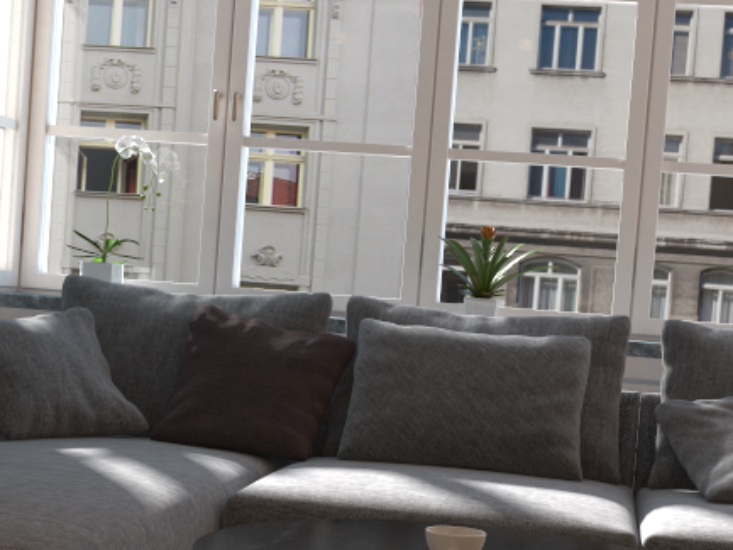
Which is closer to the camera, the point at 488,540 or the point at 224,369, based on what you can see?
the point at 488,540

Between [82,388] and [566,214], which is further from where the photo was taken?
[566,214]

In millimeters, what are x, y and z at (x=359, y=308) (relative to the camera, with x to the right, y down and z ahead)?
(-19, 100, 4358)

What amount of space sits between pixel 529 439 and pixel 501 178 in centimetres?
5735

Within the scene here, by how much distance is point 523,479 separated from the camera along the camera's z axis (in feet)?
12.6

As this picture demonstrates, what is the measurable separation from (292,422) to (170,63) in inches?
2416

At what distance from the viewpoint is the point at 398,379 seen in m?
4.08

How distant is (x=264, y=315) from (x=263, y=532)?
1.89m

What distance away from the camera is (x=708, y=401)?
399 centimetres

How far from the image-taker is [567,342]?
4.12 metres

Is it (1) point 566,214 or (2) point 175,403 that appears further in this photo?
(1) point 566,214

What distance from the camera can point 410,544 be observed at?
2.49 meters

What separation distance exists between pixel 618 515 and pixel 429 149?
180cm

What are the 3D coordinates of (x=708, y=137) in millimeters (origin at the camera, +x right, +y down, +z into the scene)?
(13125, -5225, 57862)

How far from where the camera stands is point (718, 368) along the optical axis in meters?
4.11

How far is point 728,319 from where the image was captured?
187 ft

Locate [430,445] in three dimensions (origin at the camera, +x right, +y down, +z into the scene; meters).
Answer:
(0.17, 0.46, 3.99)

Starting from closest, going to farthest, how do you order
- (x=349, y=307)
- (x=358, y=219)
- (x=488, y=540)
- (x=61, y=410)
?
(x=488, y=540), (x=61, y=410), (x=349, y=307), (x=358, y=219)

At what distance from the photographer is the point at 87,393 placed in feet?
13.5

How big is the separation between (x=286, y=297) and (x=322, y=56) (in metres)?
58.7

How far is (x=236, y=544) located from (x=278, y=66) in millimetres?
61372

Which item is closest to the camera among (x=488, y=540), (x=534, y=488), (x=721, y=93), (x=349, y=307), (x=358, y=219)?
(x=488, y=540)

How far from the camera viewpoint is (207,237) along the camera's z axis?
5033 millimetres
